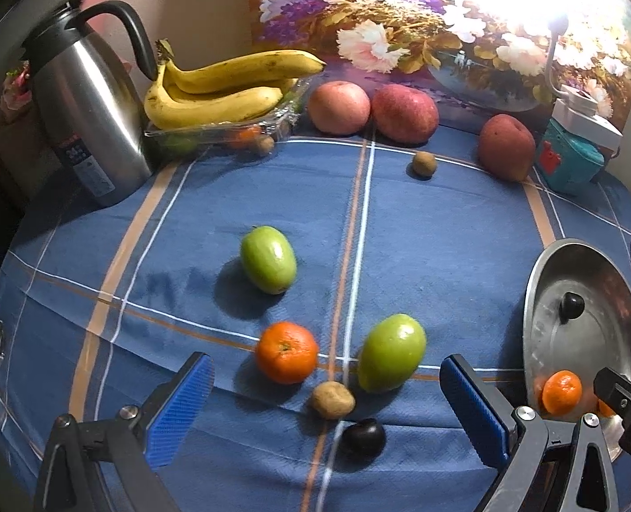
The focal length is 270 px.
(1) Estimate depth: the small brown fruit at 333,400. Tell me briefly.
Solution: Around 0.143 meters.
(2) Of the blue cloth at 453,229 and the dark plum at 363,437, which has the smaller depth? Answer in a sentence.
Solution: Pretty sure it's the dark plum.
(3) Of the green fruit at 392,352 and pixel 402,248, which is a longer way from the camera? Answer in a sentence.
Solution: Pixel 402,248 is the farther one.
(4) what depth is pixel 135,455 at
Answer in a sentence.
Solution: The depth is 0.044 meters.
